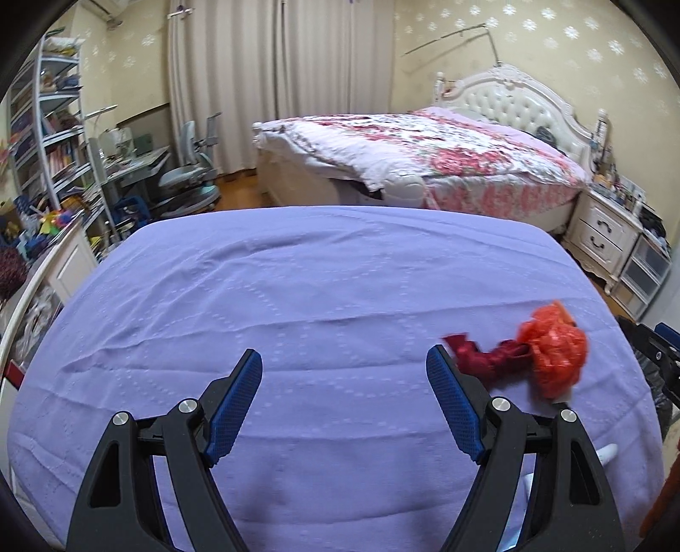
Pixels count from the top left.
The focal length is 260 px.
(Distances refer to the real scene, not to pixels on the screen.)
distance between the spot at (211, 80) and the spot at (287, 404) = 280 cm
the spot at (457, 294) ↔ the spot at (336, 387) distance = 15 cm
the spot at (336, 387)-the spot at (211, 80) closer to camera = The spot at (336, 387)
